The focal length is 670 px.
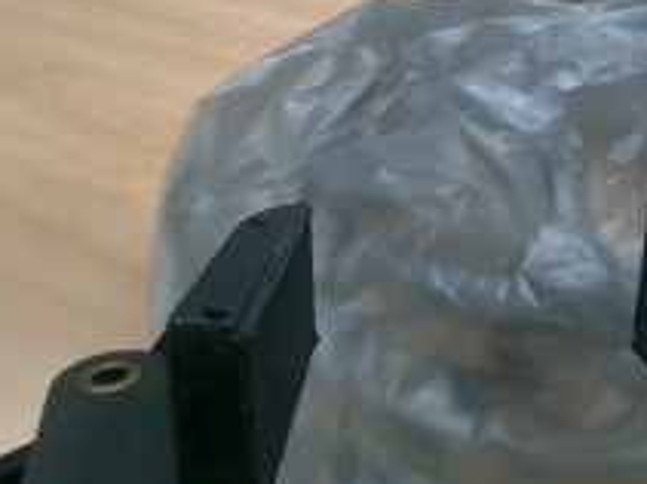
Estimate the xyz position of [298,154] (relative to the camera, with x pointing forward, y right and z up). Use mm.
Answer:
(190, -6, 25)

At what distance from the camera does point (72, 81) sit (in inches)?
13.03

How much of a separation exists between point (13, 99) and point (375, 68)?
0.622ft

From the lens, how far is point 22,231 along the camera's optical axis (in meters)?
0.259

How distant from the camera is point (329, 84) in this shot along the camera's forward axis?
0.206 metres

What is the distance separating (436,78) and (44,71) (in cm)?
21.6

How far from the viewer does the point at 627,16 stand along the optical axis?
0.199 meters

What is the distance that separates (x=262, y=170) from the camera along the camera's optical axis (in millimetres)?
191

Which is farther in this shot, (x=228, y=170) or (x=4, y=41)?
(x=4, y=41)

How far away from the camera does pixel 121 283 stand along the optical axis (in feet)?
0.786

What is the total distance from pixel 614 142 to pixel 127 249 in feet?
0.560

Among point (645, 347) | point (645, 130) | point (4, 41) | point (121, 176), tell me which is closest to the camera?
point (645, 347)

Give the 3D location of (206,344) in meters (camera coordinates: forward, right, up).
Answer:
(0.071, -0.011, -0.010)

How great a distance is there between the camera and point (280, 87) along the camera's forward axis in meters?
0.202

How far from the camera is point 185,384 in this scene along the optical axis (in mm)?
72

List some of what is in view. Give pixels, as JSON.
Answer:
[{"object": "bag", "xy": [633, 222]}]

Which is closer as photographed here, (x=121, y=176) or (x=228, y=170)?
(x=228, y=170)

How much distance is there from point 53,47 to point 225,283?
319 millimetres
